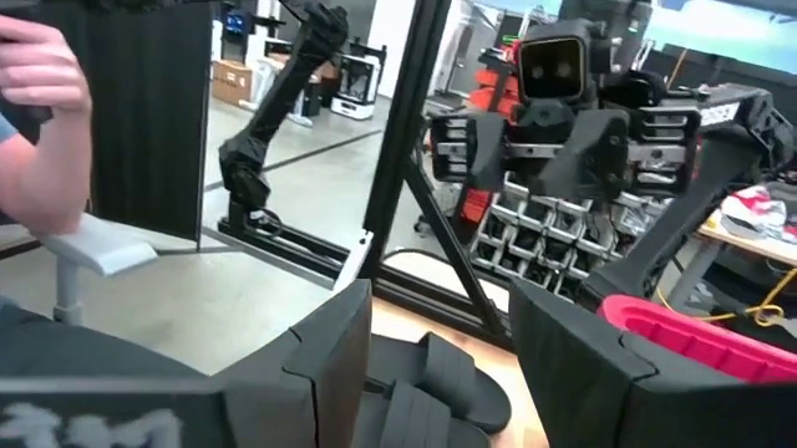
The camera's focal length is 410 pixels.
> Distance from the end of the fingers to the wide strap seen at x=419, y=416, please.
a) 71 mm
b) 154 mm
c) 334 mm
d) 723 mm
c) 334 mm
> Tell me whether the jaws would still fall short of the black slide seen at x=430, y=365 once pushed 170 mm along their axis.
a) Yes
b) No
a) Yes
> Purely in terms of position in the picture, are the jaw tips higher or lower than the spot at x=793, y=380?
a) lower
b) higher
b) higher
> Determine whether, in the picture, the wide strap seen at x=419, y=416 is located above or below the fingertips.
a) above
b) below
b) below
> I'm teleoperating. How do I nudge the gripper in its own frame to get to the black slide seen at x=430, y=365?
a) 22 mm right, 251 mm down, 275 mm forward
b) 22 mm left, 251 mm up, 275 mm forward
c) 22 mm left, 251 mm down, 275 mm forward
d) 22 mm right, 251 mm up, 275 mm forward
a) 22 mm right, 251 mm down, 275 mm forward
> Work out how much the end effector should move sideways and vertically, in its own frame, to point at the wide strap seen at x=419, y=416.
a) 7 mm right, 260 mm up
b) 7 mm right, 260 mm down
b) 7 mm right, 260 mm down
